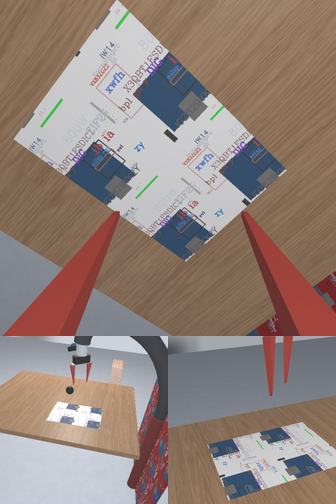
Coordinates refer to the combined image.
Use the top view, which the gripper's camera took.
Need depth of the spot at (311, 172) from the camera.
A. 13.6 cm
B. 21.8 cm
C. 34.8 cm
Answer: C.
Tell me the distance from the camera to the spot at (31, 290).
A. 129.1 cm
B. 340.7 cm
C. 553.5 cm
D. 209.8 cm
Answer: A.
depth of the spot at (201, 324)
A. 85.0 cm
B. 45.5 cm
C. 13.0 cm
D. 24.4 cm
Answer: B.
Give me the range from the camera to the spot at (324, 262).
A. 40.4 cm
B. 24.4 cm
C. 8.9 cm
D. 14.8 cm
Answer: A.
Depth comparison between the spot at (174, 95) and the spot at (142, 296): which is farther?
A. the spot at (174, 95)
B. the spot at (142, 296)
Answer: B.
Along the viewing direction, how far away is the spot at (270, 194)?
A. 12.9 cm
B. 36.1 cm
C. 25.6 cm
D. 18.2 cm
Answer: B.
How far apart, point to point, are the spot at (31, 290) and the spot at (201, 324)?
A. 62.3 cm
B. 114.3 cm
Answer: B.
